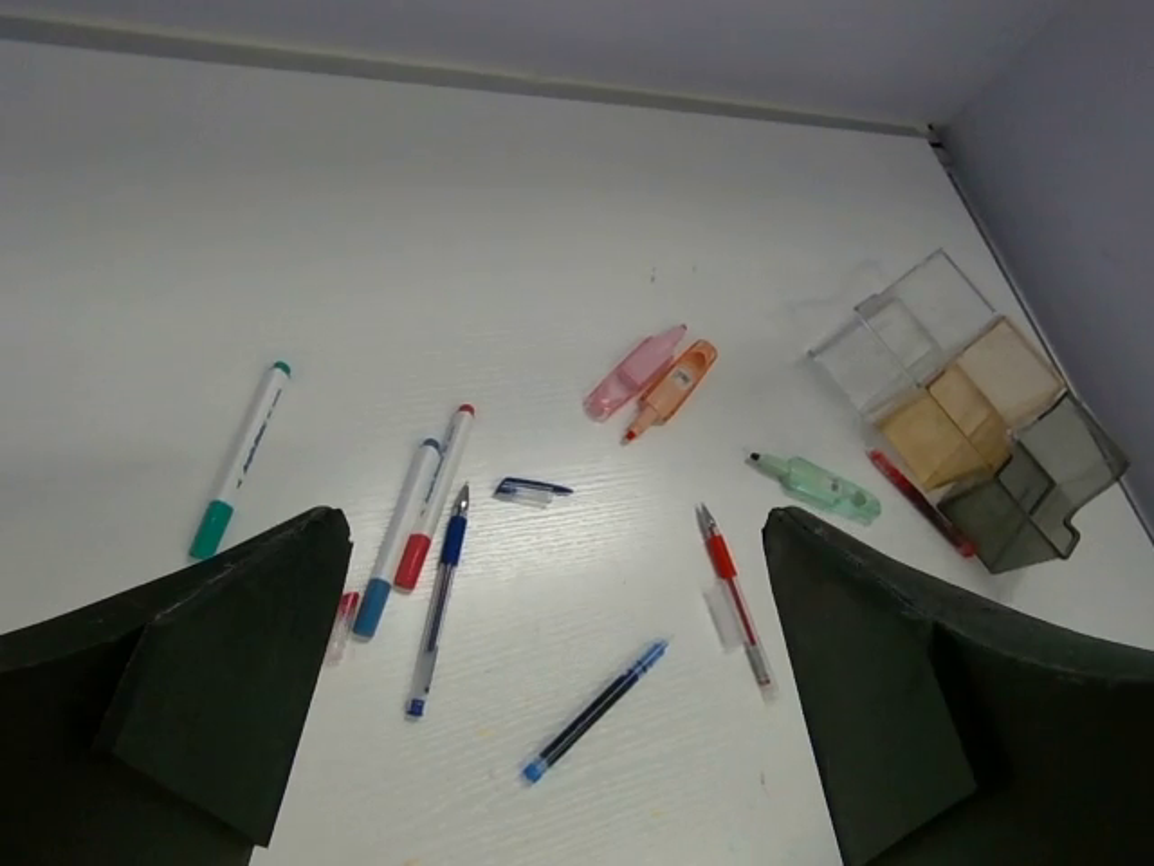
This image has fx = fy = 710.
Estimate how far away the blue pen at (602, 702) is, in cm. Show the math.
Actual size ≈ 11.5 cm
Edge pixels: (526, 779), (664, 641)
Apparent size = √((664 - 526)² + (779 - 641)²) = 195 px
Distance = focal length · actual size / apparent size = 710 · 11.5 / 195 = 41.9 cm
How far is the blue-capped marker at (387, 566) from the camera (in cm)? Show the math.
Actual size ≈ 12.4 cm
Edge pixels: (362, 639), (433, 438)
Apparent size = √((433 - 362)² + (639 - 438)²) = 213 px
Distance = focal length · actual size / apparent size = 710 · 12.4 / 213 = 41.3 cm
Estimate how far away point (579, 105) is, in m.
0.625
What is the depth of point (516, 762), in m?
0.382
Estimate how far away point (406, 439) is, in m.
0.435
